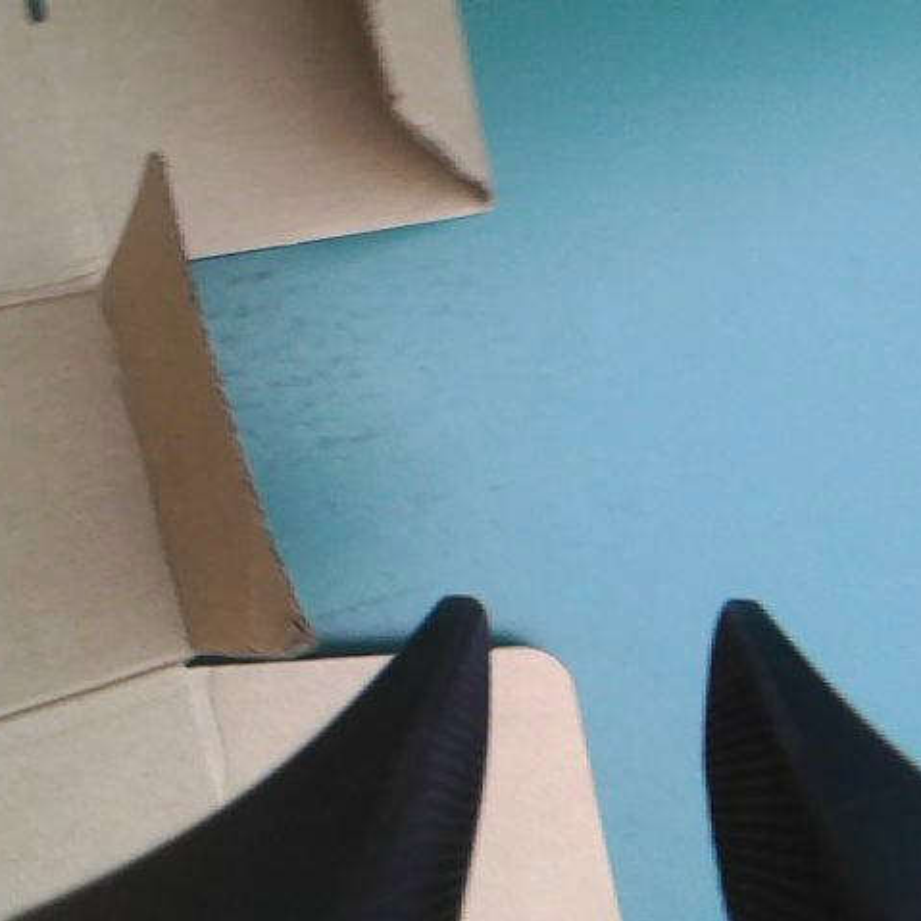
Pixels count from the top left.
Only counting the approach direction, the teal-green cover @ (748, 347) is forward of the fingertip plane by 7.3 in.
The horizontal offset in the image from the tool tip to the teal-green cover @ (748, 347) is 1.9 in to the right.
